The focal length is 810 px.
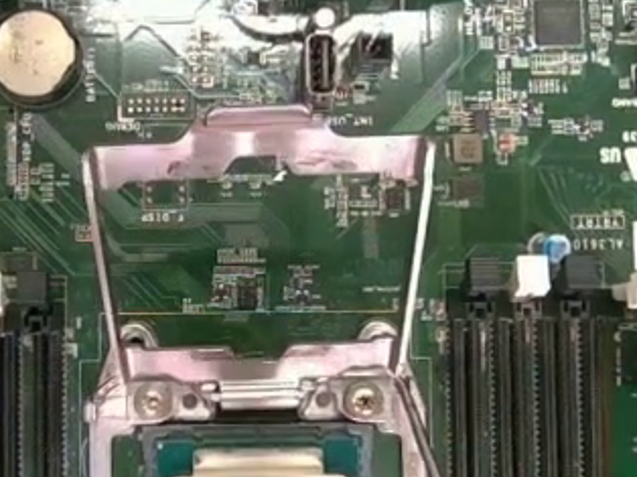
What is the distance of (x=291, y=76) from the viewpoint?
0.620ft

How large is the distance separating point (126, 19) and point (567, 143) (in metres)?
0.107

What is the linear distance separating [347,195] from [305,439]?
2.20 inches

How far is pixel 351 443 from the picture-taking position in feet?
0.589

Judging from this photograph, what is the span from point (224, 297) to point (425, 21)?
8.0cm

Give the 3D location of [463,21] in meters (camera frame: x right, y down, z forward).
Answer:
(0.034, -0.051, 0.195)

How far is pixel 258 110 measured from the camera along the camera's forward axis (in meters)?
0.179

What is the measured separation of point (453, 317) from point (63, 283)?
0.089 metres

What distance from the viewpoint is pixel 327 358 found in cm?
18.1

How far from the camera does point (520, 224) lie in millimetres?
193

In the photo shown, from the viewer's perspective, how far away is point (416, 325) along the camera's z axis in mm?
188

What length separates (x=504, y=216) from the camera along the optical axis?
19.3 cm

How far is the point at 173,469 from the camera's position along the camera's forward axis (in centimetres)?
17.3

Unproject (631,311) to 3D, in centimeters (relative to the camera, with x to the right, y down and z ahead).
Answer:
(6.6, 1.5, 17.9)

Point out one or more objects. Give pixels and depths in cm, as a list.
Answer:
- cover (254, 149): 17.9 cm
- board (589, 74): 19.7 cm
